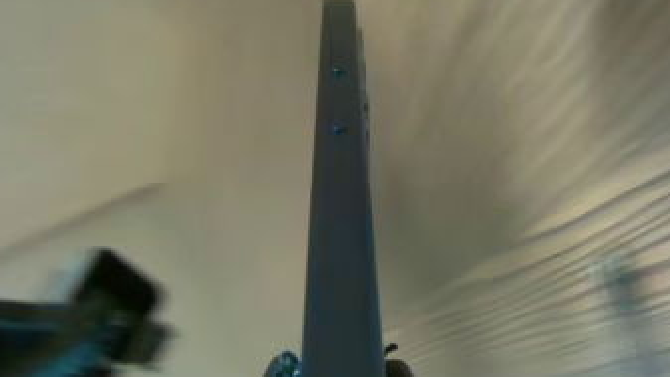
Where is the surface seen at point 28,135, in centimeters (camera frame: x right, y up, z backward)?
(-33.8, 5.9, -72.3)

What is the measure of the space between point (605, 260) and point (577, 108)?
7.1 cm

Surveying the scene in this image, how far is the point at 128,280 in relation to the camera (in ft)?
0.96

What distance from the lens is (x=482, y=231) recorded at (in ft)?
1.13

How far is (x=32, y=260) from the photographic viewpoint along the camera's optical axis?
1.00 meters

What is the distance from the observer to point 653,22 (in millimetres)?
211

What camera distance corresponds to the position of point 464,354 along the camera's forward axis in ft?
1.38

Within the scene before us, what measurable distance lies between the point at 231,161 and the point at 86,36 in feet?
0.60

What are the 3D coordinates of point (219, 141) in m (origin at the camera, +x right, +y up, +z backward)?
(-0.113, 0.047, -0.645)

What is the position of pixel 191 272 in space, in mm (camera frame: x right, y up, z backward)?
(-227, -133, -1047)

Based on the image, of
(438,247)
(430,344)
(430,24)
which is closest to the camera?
(430,24)

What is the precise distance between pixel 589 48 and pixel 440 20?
82 mm

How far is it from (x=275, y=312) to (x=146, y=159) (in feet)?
1.10

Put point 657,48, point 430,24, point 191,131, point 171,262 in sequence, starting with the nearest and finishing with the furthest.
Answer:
point 657,48 < point 430,24 < point 191,131 < point 171,262

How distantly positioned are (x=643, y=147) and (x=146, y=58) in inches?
23.00

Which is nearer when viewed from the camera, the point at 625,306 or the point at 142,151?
the point at 625,306

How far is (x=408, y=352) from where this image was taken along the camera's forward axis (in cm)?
48.9

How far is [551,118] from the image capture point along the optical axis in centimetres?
26.7

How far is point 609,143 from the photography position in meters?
0.25

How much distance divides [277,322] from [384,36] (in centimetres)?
48.6

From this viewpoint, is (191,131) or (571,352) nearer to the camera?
(571,352)

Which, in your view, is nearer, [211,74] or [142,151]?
[211,74]

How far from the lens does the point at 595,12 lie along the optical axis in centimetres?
22.8
